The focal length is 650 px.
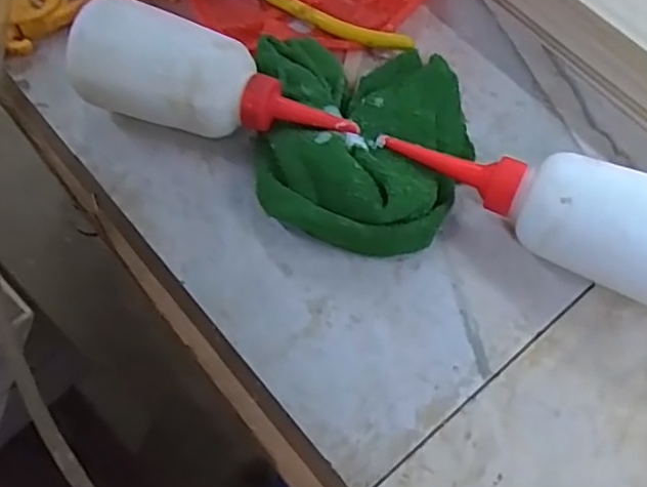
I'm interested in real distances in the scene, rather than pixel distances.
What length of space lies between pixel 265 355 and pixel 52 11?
267 mm

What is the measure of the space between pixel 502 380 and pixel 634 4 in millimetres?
231

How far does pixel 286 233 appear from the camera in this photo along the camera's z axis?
36.3cm

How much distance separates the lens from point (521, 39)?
1.416ft

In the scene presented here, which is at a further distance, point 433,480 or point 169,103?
point 169,103

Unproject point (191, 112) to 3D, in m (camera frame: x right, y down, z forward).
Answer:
(-0.070, -0.070, 0.351)

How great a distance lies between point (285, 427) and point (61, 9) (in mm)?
305

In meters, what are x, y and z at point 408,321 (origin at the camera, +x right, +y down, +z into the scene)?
(0.044, 0.040, 0.336)

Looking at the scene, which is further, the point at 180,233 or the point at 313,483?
the point at 180,233

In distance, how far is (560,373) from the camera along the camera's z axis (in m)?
0.32

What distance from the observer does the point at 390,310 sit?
1.110ft

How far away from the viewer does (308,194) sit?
1.133 ft

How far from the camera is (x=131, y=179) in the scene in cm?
37.9

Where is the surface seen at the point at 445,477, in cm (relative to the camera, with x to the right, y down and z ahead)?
(5.7, 10.9, 30.1)

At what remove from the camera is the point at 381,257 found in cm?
35.1

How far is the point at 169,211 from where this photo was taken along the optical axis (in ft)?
1.21

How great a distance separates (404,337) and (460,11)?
9.45 inches

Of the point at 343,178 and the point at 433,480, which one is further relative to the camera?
the point at 343,178

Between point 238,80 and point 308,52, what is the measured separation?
0.05 meters

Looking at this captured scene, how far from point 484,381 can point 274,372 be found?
0.344ft

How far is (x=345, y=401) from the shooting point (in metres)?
0.32
